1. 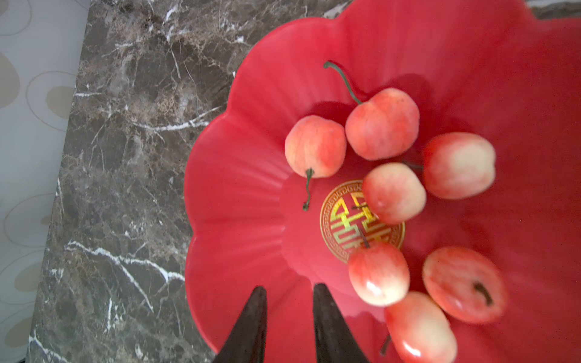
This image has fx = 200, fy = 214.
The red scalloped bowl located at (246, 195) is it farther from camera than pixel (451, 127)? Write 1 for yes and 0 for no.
1
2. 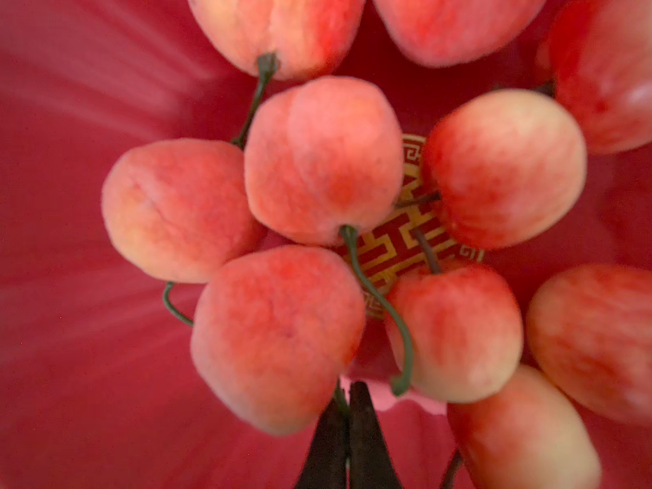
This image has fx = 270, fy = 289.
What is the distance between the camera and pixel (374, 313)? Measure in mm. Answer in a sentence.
That's 98 mm.
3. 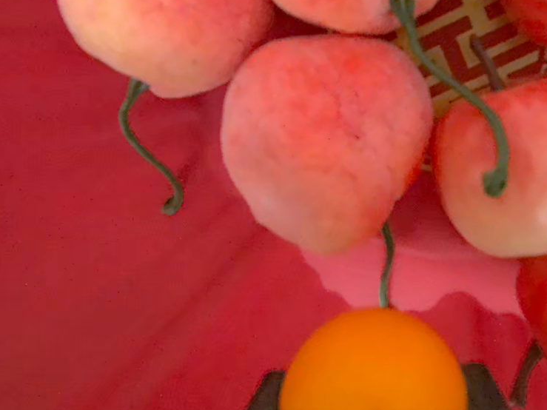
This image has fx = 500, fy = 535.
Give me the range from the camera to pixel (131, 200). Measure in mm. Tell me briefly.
Roughly 134 mm.
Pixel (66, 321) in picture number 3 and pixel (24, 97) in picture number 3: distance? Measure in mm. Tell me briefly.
approx 47 mm
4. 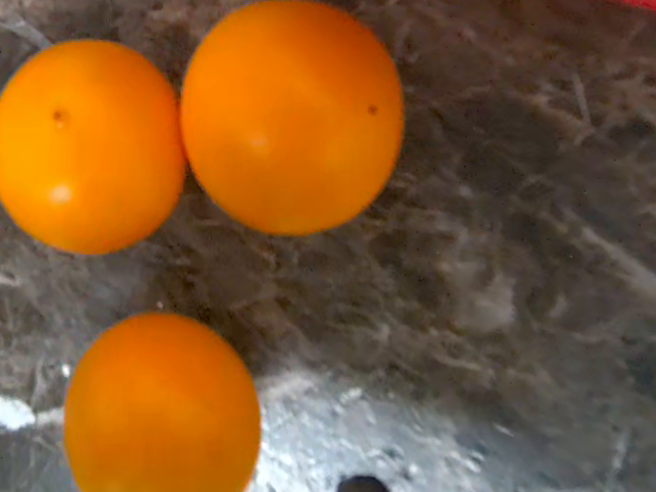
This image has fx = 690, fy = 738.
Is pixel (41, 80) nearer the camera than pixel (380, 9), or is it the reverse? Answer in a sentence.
It's pixel (41, 80).
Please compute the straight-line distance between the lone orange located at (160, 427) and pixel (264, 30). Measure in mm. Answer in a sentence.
That's roughly 57 mm.
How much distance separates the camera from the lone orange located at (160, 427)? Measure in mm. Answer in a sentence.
That's 105 mm.
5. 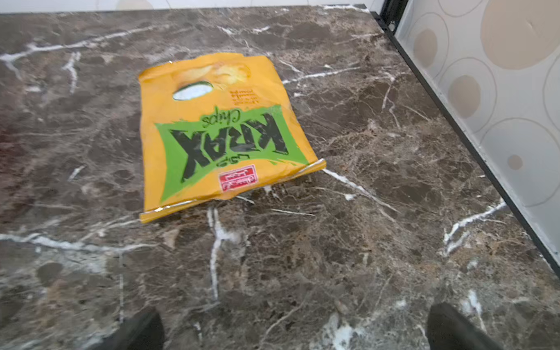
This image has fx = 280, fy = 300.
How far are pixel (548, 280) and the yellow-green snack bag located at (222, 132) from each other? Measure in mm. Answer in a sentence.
I get 319 mm.
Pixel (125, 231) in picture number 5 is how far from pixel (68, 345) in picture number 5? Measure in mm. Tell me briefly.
Roughly 76 mm.
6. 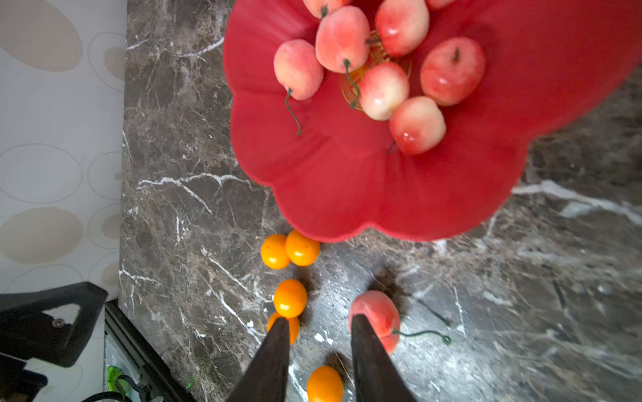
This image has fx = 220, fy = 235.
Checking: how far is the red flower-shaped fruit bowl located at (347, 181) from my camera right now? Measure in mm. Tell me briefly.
Roughly 187 mm.
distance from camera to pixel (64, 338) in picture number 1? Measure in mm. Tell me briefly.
324 mm.
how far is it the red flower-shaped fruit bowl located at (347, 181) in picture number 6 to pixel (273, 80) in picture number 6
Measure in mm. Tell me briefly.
Estimated: 117 mm.
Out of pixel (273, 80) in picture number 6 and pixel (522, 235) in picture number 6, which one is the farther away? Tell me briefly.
Looks like pixel (273, 80) in picture number 6.
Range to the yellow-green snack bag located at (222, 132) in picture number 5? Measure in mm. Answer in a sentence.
I'd say 267 mm.
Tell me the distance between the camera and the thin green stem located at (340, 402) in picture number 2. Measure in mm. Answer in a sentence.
The thin green stem located at (340, 402) in picture number 2 sits about 81 mm away.
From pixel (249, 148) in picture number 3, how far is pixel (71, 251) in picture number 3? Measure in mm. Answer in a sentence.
It comes to 57 mm.
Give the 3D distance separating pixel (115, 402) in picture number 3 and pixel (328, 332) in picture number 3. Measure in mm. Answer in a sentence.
It's about 56 mm.
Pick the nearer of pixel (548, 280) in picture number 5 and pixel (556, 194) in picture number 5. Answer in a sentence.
Pixel (548, 280) in picture number 5 is nearer.
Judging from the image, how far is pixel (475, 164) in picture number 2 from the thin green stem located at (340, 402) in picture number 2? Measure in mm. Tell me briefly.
Close to 70 mm.
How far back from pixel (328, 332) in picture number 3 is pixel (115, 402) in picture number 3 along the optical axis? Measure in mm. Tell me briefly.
Approximately 34 mm.
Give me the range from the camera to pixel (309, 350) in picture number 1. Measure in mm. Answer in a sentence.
It's roughly 145 mm from the lens.
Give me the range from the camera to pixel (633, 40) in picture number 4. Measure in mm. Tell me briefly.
Around 118 mm.
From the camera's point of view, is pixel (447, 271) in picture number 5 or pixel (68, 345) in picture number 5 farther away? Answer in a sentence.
That's pixel (447, 271) in picture number 5.
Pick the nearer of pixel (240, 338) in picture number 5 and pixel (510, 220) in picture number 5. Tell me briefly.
pixel (240, 338) in picture number 5
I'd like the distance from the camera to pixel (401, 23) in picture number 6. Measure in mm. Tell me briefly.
Somewhere near 146 mm.
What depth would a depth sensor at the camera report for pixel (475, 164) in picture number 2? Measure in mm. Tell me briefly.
Looks like 56 mm.
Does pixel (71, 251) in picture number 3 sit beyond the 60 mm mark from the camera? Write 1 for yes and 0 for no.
1
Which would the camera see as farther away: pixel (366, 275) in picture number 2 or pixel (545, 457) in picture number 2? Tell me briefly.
Farther: pixel (366, 275) in picture number 2
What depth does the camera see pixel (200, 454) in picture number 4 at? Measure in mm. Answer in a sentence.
Its depth is about 107 mm.
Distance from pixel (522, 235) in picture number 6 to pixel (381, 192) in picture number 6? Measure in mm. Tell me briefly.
Around 93 mm, point to point.
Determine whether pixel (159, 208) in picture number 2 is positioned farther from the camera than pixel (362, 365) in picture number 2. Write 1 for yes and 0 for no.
0
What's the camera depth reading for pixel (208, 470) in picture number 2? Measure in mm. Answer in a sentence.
That's 96 mm.
